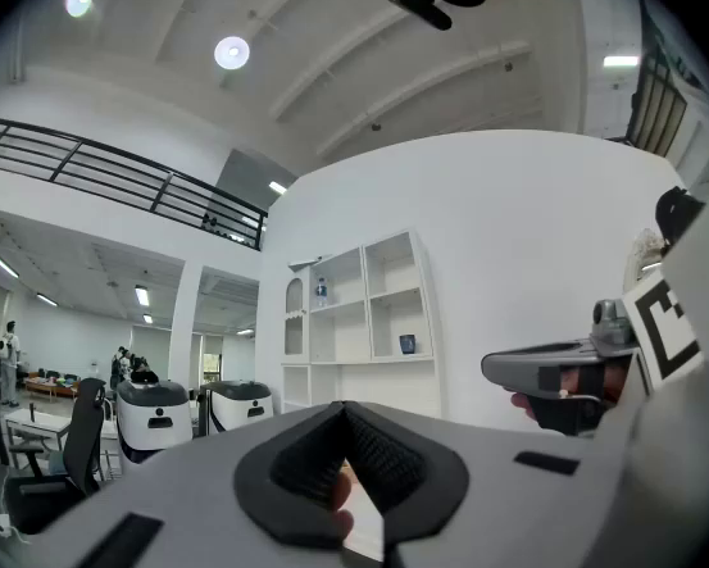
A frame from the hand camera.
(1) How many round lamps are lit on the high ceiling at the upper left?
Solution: Two
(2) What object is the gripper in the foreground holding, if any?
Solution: No object
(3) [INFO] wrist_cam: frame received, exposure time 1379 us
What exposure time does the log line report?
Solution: 1379 us
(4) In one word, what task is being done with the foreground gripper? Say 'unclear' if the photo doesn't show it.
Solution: Unclear
(5) When you look at this picture and think about how far things are from the camera, which would you say is nearer, the blue cup seen at 407,345 or the surface at 296,230?
Solution: It's the blue cup seen at 407,345.
